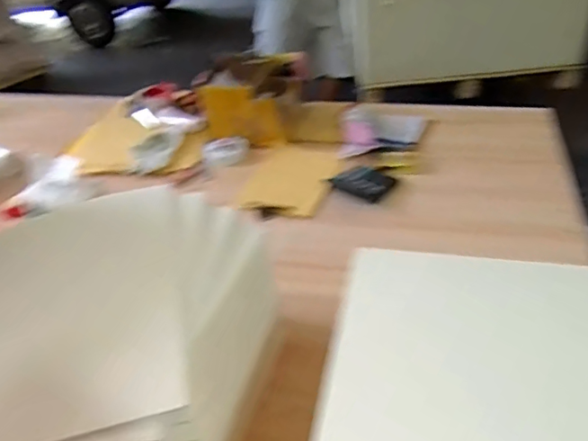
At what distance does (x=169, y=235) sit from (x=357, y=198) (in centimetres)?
55.3

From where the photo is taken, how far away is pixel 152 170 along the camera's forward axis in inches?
50.07

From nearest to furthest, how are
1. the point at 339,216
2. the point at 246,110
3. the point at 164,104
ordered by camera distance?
the point at 339,216 → the point at 246,110 → the point at 164,104

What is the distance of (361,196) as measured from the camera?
113.1 centimetres

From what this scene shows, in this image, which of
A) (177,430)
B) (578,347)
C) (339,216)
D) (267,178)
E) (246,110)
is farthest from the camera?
(246,110)

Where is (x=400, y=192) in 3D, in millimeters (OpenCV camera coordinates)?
(231, -61, 1143)

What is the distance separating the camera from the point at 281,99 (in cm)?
143.1

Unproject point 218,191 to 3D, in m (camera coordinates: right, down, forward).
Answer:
(-0.170, -0.066, 1.182)

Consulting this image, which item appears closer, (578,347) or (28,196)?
(578,347)

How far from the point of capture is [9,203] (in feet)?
3.769

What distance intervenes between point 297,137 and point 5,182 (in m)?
0.712

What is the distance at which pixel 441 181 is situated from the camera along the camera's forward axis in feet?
3.839

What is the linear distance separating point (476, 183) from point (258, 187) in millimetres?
483

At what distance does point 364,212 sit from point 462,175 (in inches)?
10.51

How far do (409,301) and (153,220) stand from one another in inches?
13.62

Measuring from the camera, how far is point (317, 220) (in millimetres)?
1075

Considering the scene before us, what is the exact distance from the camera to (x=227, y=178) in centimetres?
124.2

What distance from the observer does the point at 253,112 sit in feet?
4.634

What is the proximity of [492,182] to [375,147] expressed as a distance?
291 millimetres

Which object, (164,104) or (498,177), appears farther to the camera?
(164,104)

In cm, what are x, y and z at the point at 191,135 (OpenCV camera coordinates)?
(-27.0, -22.3, 138.5)

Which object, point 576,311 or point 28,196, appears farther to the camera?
point 28,196

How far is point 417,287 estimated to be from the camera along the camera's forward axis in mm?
548
